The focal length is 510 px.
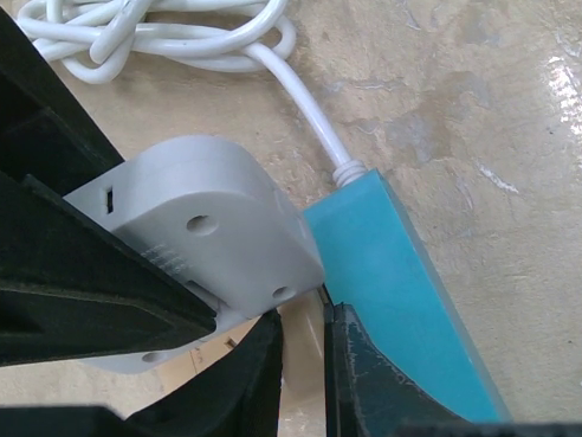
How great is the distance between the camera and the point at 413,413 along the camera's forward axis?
72 millimetres

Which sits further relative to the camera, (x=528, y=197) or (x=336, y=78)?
(x=336, y=78)

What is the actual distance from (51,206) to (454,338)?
111 millimetres

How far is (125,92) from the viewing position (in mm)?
273

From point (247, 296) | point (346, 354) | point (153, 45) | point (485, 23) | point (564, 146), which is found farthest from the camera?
point (153, 45)

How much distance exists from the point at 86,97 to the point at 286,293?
0.675ft

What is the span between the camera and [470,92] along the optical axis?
0.205 metres

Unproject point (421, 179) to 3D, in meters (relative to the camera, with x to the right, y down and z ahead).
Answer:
(0.054, -0.016, 0.204)

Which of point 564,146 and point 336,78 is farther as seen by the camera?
point 336,78

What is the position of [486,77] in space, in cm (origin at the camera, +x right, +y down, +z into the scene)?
(8.1, -5.8, 20.4)

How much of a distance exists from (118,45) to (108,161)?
144mm

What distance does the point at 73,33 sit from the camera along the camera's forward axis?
9.45 inches

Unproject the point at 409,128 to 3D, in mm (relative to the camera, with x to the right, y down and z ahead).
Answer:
(50, -38, 212)

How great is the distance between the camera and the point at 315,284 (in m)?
0.126

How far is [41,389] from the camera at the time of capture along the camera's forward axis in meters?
0.250

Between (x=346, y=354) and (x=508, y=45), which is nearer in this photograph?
(x=346, y=354)

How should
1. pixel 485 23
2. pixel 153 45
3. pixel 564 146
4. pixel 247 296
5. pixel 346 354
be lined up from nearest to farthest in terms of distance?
pixel 346 354 < pixel 247 296 < pixel 564 146 < pixel 485 23 < pixel 153 45

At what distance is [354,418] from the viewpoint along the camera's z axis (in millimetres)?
72

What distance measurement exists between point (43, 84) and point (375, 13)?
171 millimetres

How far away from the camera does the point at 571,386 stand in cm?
16.7

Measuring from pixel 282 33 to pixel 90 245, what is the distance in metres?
0.175

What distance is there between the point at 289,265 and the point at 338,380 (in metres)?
0.033

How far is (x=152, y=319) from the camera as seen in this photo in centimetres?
10.6
